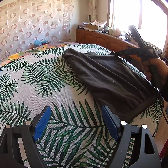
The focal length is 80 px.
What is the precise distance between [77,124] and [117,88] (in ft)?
0.343

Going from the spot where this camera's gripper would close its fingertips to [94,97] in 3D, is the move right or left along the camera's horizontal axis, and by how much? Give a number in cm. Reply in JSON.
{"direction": "right", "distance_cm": 3.2}

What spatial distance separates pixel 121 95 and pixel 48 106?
5.08 inches

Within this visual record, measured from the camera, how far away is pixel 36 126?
61 mm

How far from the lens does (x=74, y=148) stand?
84 mm

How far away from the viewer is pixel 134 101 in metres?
0.137

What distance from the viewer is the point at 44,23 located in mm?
1265

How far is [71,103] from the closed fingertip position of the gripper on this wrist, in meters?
0.014

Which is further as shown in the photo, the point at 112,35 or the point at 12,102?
the point at 112,35

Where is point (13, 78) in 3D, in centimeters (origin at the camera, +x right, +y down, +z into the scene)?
(-20.3, -2.0, 16.5)

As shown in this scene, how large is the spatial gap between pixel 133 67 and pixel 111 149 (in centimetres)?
30.1

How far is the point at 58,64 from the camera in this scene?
22.8cm

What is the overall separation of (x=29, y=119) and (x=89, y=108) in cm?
10.6

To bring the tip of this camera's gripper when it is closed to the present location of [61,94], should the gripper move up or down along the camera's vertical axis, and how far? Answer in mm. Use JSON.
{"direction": "up", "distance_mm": 20}

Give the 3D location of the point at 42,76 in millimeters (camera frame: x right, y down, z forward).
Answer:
(-102, -21, 182)

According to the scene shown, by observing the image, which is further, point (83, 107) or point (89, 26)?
point (89, 26)

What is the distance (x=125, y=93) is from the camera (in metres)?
0.150

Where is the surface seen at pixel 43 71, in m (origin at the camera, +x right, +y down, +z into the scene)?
(-0.106, -0.033, 0.194)

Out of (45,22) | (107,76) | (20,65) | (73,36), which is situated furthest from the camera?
(73,36)

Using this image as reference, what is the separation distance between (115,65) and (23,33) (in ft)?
6.399

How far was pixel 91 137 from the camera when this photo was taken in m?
0.099

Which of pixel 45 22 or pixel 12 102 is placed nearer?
pixel 12 102

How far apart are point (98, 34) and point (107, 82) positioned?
1.556 m

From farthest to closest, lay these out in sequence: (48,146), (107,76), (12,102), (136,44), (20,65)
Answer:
(136,44), (20,65), (107,76), (12,102), (48,146)

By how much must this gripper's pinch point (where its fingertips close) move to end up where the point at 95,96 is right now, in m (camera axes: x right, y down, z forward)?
(0.034, -0.016, 0.021)

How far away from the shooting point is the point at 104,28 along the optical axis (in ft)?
4.751

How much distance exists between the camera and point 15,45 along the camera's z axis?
1138mm
